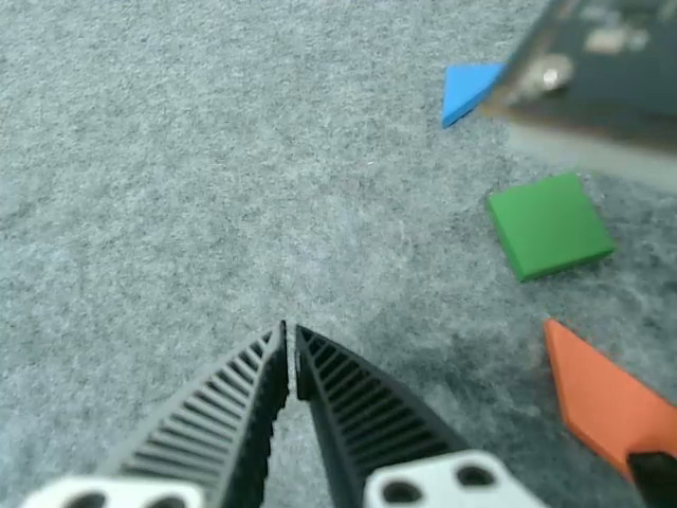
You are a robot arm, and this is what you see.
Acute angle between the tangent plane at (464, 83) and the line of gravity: 88 deg
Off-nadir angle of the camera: 31 deg
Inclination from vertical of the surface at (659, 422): 85 deg
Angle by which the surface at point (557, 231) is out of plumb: 84 deg
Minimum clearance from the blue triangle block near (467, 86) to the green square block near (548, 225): 5.0 cm
